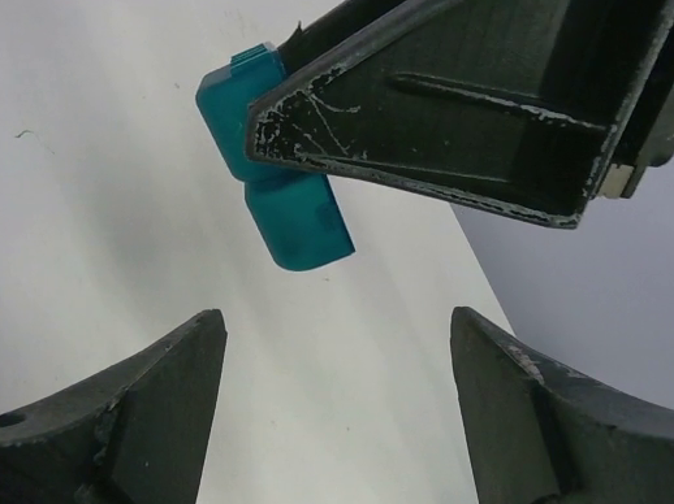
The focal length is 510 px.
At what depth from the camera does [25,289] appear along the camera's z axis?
213 millimetres

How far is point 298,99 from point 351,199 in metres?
0.35

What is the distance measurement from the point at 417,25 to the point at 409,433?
1.050 ft

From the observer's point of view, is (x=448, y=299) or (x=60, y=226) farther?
(x=448, y=299)

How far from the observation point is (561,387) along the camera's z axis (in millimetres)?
87

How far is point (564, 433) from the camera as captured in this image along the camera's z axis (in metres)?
0.07

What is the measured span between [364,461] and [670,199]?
18.94 inches

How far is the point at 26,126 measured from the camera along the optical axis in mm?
248

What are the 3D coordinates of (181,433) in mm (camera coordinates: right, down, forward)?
(-33, 38, 107)

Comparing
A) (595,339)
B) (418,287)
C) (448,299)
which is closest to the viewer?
(418,287)

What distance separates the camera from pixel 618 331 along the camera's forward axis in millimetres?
612

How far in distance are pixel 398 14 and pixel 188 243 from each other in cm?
21.6

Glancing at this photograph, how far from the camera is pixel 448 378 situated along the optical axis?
44.9 cm

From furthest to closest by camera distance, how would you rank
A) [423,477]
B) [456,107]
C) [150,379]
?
[423,477] → [456,107] → [150,379]

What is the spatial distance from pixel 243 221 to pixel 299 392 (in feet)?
0.38

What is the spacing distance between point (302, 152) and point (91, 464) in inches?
2.93

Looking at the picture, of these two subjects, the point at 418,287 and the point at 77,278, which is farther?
the point at 418,287

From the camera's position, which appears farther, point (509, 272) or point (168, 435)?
point (509, 272)

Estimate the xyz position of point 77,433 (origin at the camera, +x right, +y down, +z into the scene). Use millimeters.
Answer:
(-35, 24, 68)

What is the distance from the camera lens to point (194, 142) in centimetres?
33.6

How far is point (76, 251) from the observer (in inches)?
9.36

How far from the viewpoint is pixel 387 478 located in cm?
32.8

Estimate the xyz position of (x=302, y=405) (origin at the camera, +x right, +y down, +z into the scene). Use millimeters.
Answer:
(-20, 92, 302)
